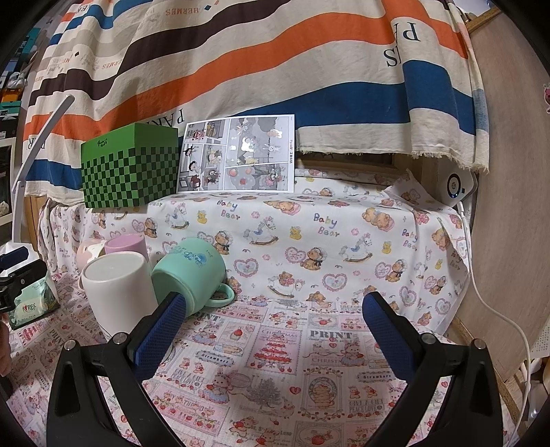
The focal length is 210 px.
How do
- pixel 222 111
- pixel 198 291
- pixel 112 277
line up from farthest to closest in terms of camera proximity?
pixel 222 111 > pixel 198 291 > pixel 112 277

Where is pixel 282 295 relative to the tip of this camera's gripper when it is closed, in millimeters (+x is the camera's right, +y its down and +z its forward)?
(10, 61, 186)

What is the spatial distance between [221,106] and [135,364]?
1.441 feet

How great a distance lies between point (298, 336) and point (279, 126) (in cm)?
35.6

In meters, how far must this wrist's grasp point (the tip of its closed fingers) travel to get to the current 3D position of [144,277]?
0.13

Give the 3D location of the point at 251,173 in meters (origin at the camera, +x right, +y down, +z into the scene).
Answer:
(-0.042, -0.105, 0.369)

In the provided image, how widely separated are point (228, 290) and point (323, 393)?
20.4 cm

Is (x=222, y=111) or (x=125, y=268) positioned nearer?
(x=125, y=268)

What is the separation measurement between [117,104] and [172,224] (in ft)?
1.00

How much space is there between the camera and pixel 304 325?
25.7 centimetres

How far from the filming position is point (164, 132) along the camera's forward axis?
0.32 meters

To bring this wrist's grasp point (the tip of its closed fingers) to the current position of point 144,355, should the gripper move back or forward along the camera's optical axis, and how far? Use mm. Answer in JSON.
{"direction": "back", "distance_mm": 70}

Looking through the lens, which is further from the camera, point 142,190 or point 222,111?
point 222,111

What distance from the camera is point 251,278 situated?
0.31 meters

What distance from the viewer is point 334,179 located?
36.8 cm

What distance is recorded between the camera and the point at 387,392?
141mm

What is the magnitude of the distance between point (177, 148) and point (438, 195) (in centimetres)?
51.2

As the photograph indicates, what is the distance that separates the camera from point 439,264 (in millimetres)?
260

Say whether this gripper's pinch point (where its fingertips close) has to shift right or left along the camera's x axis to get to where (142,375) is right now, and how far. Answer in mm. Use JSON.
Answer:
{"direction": "left", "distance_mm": 51}

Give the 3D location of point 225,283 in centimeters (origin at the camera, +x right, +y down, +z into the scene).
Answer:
(-7.8, 8.2, 32.1)

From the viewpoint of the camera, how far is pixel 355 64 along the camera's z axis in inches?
8.85

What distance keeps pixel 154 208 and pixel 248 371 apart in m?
0.27

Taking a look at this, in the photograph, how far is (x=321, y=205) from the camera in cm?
27.0

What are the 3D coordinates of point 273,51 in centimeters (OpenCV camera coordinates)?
(-0.4, -34.9, 29.9)

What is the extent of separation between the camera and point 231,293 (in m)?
0.30

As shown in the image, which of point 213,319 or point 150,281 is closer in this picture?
point 150,281

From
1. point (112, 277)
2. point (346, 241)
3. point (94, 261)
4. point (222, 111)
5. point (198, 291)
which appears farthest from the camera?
point (222, 111)
